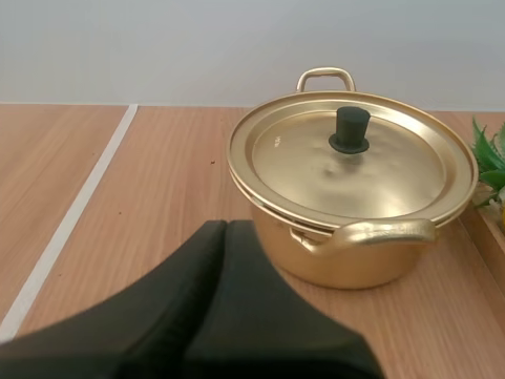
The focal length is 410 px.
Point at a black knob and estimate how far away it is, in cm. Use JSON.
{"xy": [350, 128], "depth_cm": 27.1}
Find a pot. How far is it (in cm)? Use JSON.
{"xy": [350, 212], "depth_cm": 23.7}
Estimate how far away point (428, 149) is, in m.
0.296
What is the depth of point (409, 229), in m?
0.201
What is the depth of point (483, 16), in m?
0.442
